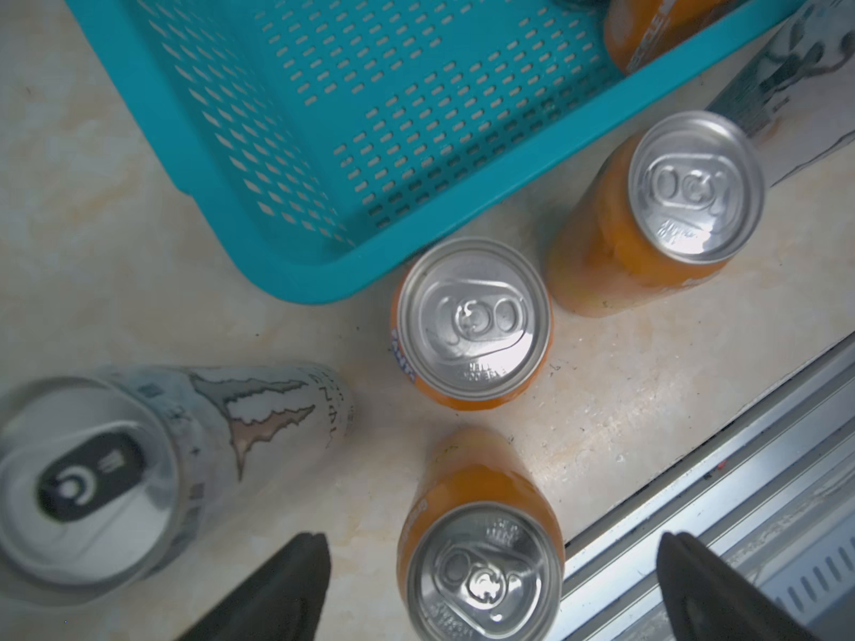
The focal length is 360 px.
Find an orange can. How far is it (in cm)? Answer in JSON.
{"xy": [668, 212], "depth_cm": 13.0}
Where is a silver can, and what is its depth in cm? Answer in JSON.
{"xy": [105, 463], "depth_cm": 8.8}
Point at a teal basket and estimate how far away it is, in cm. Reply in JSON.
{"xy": [343, 123], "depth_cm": 23.4}
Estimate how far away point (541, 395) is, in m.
0.238
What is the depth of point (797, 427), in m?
0.251
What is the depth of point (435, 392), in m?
0.123
